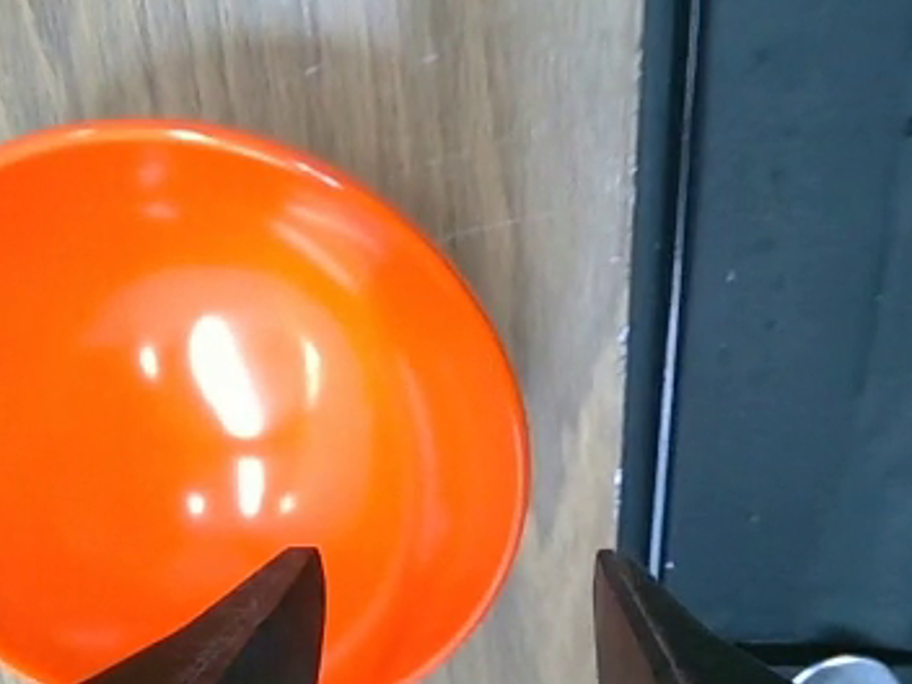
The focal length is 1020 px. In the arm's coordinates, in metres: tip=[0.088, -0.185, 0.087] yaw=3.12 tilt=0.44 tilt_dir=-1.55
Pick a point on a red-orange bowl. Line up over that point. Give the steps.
Red-orange bowl: pixel (148, 353)
Where the gripper would land: (465, 479)
Error right in the picture ≈ -0.060 m
Error up in the picture ≈ 0.015 m
Picture right, in the arm's axes = (cos(yaw), sin(yaw)) = (cos(3.12), sin(3.12)) = (-1.000, 0.022)
Picture up, in the arm's axes = (-sin(yaw), cos(yaw)) = (-0.022, -1.000)
Move = error right * picture right + error up * picture up = -0.060 * (-1.000, 0.022) + 0.015 * (-0.022, -1.000) = (0.060, -0.016) m
New position = tip + move = (0.088, -0.185) + (0.060, -0.016) = (0.148, -0.201) m
Length of the move = sqrt(0.060^2 + (-0.016)^2) = 0.062 m
Lined up already (within 0.02 m)? 0.062 >= 0.02, so no
